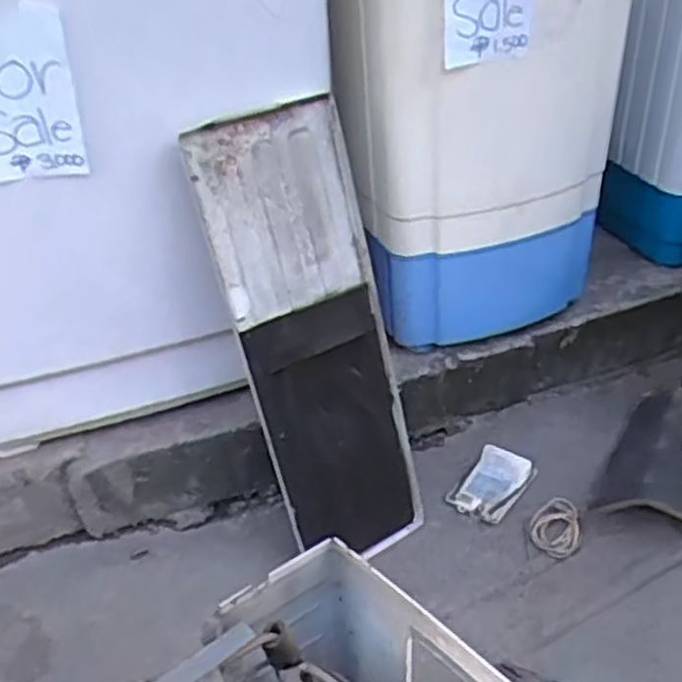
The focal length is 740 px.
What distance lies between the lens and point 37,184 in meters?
1.00

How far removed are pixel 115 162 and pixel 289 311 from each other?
330 mm

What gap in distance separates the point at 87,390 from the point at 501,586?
75.9 centimetres

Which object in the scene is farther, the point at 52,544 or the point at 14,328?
the point at 52,544

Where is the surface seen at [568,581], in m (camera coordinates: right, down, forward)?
(0.371, 0.392, 1.216)

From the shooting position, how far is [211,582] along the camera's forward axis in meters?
1.31

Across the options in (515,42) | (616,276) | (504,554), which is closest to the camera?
(515,42)

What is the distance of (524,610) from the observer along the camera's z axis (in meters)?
1.20

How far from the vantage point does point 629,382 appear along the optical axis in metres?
1.56

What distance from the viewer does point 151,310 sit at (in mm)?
1154

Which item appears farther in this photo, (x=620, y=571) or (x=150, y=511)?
(x=150, y=511)

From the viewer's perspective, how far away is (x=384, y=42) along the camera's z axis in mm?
1200

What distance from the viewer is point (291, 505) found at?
4.005 ft

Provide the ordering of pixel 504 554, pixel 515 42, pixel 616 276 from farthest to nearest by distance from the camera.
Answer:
pixel 616 276 > pixel 504 554 > pixel 515 42

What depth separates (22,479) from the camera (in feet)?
4.15

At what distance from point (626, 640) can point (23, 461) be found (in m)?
1.02

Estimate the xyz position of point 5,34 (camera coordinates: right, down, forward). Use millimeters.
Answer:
(-412, -376, 907)

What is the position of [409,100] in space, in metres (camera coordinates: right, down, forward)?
(0.116, -0.410, 1.266)

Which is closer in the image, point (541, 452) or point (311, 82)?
point (311, 82)

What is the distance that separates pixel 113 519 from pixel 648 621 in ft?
3.02

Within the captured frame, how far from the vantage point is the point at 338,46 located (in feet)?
4.04

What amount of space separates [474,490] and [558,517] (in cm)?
15.8

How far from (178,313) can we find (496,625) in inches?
27.83
